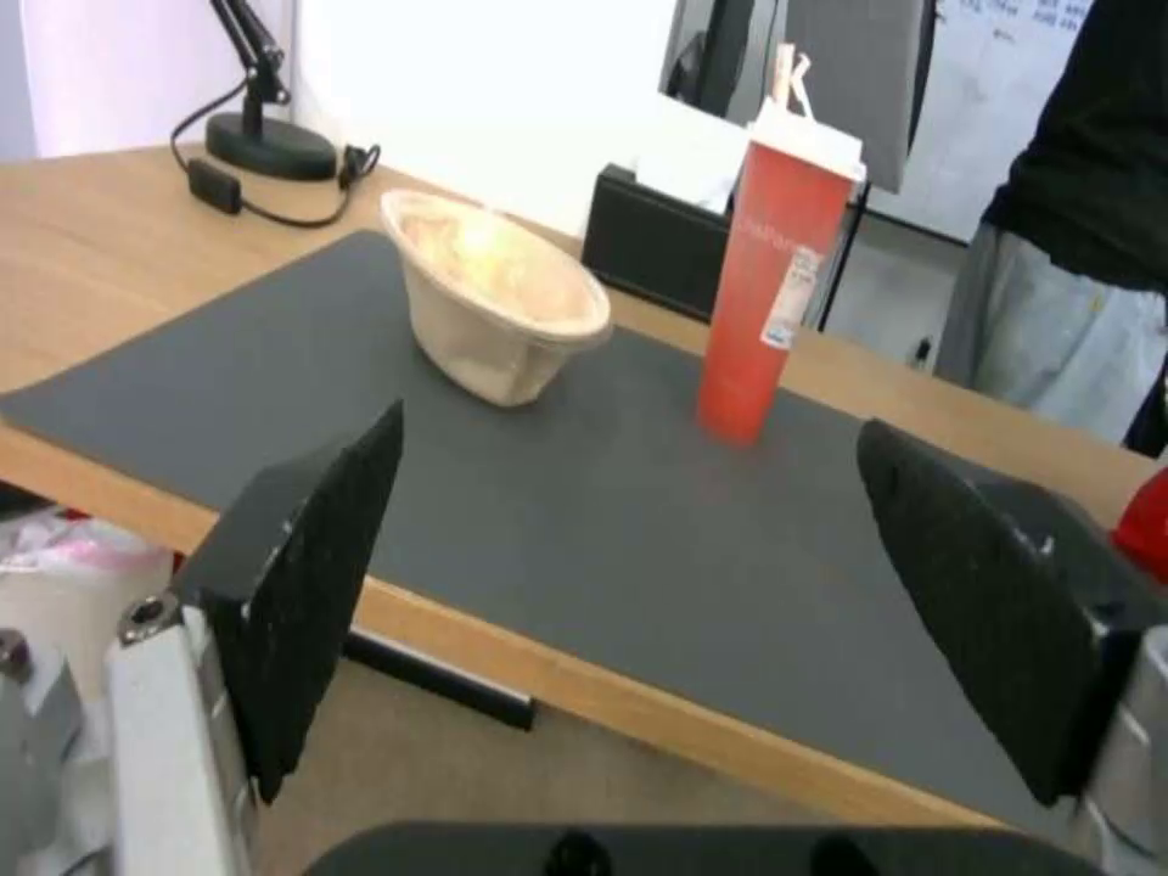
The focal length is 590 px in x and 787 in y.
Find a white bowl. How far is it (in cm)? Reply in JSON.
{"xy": [472, 320], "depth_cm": 37.0}
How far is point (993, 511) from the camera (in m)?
0.09
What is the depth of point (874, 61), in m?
1.72
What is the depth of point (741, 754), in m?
0.26
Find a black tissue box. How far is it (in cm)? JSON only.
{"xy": [655, 245], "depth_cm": 69.9}
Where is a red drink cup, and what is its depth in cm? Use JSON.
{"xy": [801, 172], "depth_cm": 40.1}
